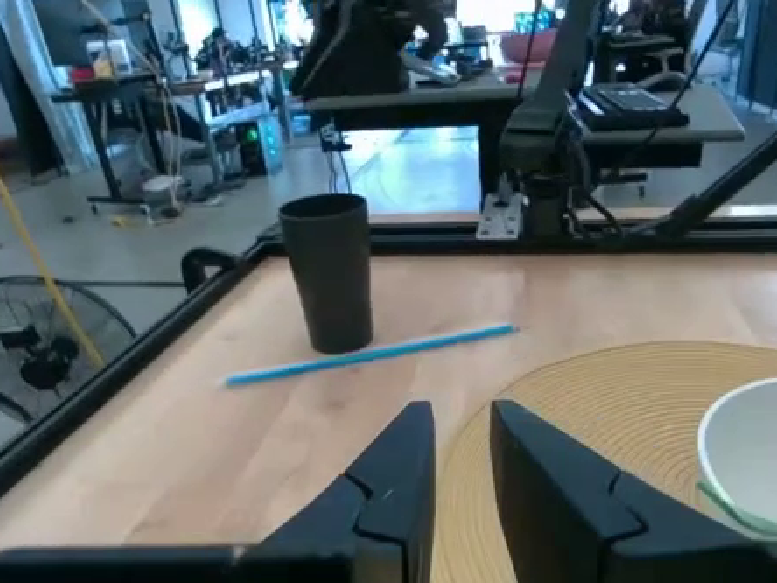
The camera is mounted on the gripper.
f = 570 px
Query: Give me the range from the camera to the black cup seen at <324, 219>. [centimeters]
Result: 45.3cm
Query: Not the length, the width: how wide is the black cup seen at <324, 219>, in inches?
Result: 2.5in
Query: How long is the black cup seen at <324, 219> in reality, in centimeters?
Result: 14.2cm
